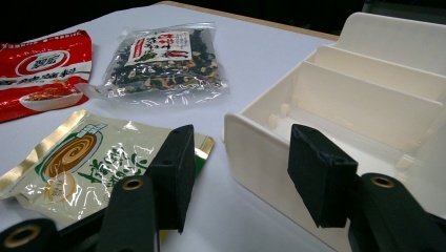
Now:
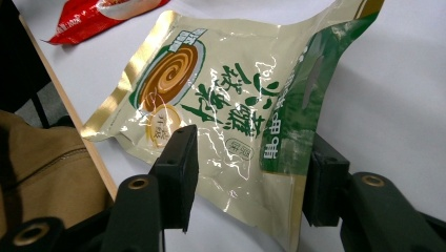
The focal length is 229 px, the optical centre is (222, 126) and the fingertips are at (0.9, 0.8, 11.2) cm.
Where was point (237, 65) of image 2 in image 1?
[122, 148]
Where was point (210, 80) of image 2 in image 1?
[102, 156]
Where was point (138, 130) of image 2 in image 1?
[37, 191]
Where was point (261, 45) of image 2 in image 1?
[140, 137]
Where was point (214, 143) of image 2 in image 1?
[97, 196]
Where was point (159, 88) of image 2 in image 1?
[62, 161]
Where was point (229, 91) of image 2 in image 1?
[114, 164]
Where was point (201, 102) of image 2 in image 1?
[92, 170]
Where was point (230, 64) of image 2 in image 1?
[118, 147]
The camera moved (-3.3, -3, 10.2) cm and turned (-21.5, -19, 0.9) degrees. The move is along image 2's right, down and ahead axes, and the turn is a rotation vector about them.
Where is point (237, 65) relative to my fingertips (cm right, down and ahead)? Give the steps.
Same point in image 1: (122, 148)
Lens distortion: small
Corrected for the turn = (122, 148) rotated by (21.5, 19, -0.9) degrees = (202, 62)
Parallax in x = 202 - 237 = -35 px
Pixels from centre = 202 - 222 = -20 px
Depth = (focal length * move right - pixels from centre * move ahead) / parallax = (229 * (-3.3) - (-20) * 10.2) / (-35) = (-755.7 - (-204)) / (-35) = -551.7 / (-35) = 15.8 cm
Right of the camera = (x - centre x) * depth / focal length = (237 - 222) * 15.8 / 229 = 1.0 cm
Down from the camera = (y - centre y) * depth / focal length = (65 - 126) * 15.8 / 229 = -4.2 cm
Offset = (right, down, depth) - fingertips = (1.0, -4.2, 15.8) - (0.9, 0.8, 11.2) = (0.1, -5.0, 4.6) cm
If I closed now, would that point be between the fingertips? no
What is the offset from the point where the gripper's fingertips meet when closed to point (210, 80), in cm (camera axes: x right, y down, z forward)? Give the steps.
Same point in image 1: (102, 156)
Lens distortion: small, but there's too little parallax to triangulate reliably
Depth by eye: about 15.0 cm
Right of the camera = (x - centre x) * depth / focal length = (210 - 222) * 15.0 / 229 = -0.8 cm
Down from the camera = (y - centre y) * depth / focal length = (80 - 126) * 15.0 / 229 = -3.0 cm
Offset = (right, down, depth) - fingertips = (-0.8, -3.0, 15.0) - (0.9, 0.8, 11.2) = (-1.7, -3.8, 3.8) cm
If I closed now, would that point be between the fingertips? no
